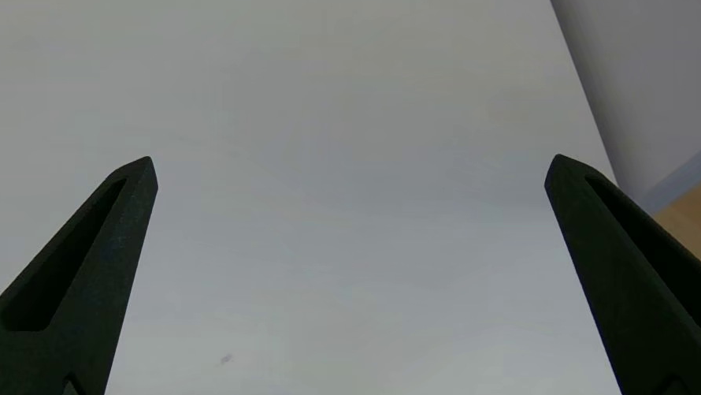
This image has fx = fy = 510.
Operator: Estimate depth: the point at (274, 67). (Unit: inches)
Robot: 15.5
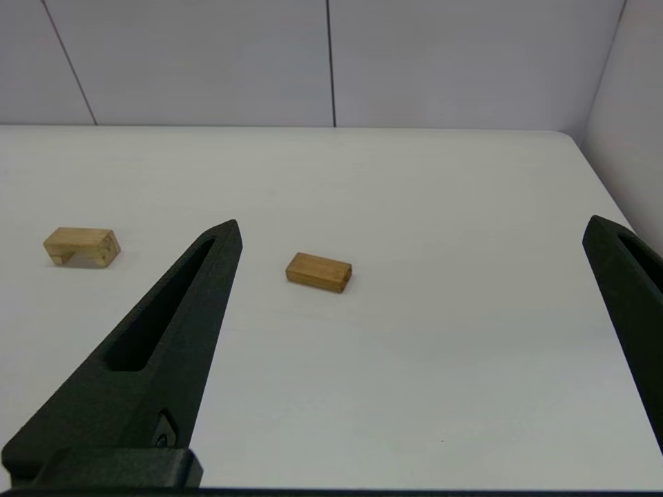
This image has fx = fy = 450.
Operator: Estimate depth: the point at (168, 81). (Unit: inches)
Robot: 26.3
